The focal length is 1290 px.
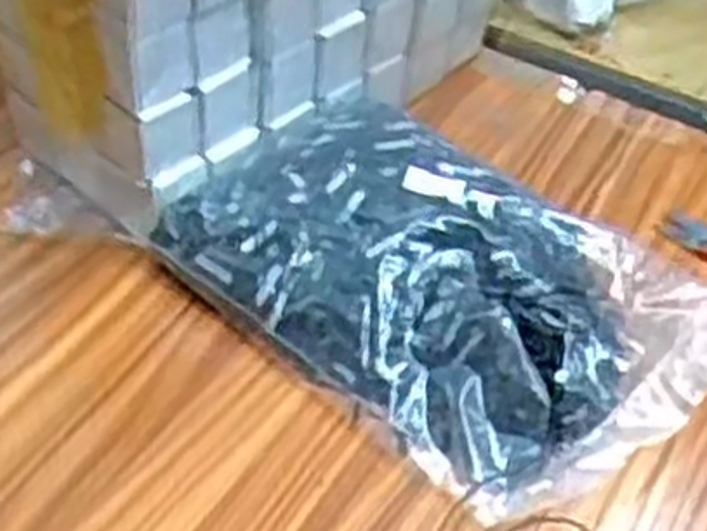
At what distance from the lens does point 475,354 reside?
0.622 metres

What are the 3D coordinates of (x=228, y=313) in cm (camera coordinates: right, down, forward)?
(-6.4, 2.4, 66.8)

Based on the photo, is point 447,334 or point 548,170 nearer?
point 447,334

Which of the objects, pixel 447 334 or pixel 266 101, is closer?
pixel 447 334

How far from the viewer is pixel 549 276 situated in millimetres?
650

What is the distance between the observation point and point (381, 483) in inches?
23.99

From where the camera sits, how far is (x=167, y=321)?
2.238 ft

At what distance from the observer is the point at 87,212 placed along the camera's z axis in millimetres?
728

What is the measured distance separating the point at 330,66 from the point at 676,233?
0.222 metres

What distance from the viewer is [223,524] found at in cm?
60.0

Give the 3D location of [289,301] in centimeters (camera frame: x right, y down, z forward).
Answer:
(-3.2, 1.8, 64.7)

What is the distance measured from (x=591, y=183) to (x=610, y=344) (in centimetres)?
20.1

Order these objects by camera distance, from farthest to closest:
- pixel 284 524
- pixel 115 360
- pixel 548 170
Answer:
pixel 548 170
pixel 115 360
pixel 284 524

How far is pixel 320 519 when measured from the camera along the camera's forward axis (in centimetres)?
59.8

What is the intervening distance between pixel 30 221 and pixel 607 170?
352mm

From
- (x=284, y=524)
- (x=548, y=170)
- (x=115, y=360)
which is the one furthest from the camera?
(x=548, y=170)

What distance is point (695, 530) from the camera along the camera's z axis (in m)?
0.593

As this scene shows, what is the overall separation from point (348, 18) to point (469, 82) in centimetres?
11.5

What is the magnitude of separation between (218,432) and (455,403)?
11.9cm

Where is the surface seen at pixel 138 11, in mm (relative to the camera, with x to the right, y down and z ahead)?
(-100, -119, 609)

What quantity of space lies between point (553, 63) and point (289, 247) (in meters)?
0.294

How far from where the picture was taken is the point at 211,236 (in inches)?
26.29

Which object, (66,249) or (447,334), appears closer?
(447,334)
